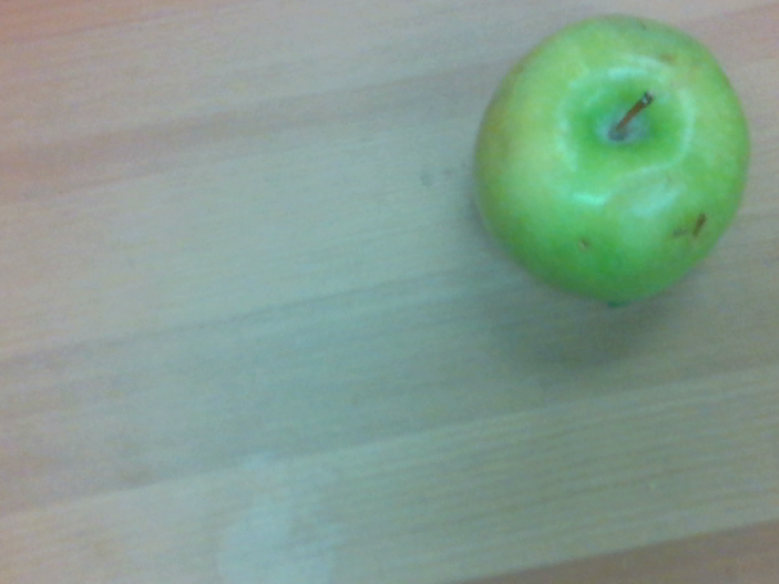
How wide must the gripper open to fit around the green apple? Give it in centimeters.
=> 6.6 centimetres
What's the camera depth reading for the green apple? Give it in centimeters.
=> 26.5 centimetres
